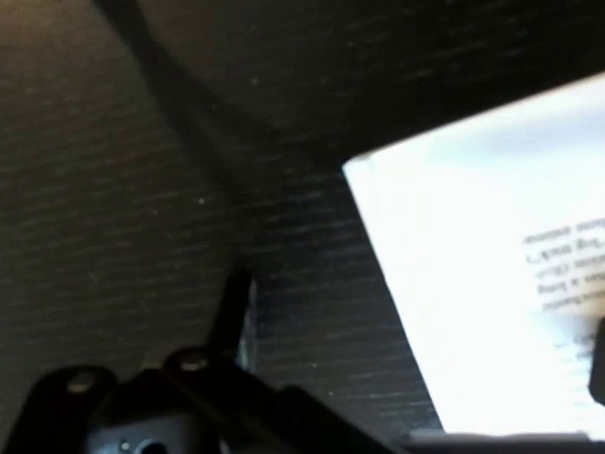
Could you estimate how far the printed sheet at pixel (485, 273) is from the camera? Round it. 14cm
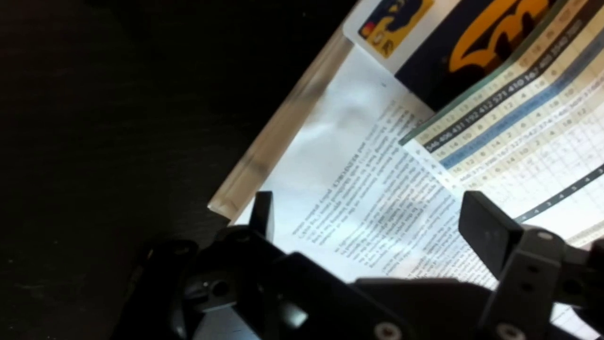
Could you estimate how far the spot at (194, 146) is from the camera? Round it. 16cm
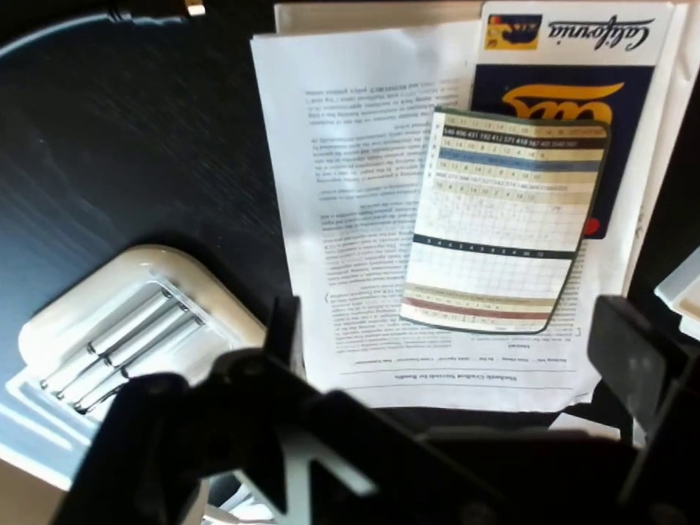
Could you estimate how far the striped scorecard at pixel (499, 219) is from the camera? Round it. 32cm
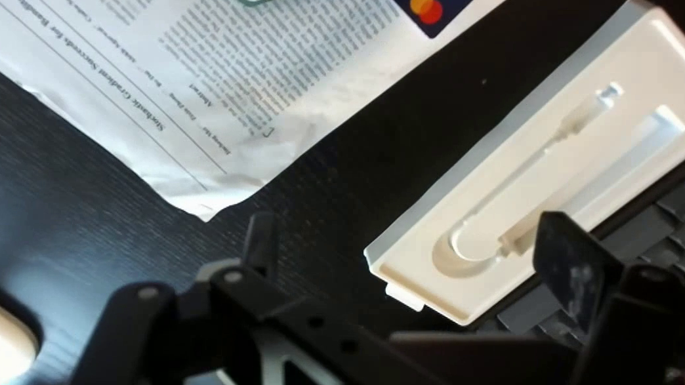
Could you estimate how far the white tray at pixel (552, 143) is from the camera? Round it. 27cm
